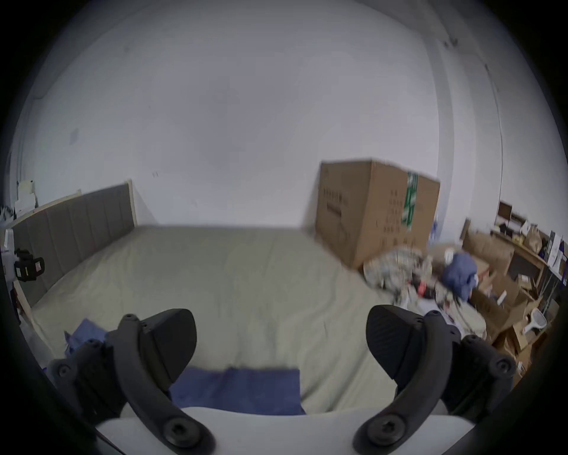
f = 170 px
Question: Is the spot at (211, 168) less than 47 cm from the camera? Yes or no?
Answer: no

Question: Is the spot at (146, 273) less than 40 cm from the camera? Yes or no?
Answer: no

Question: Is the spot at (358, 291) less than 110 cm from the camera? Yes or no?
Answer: yes

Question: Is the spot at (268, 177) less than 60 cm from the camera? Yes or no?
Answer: no

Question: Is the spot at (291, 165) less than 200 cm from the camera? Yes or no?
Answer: yes

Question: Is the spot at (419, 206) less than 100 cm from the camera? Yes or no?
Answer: yes

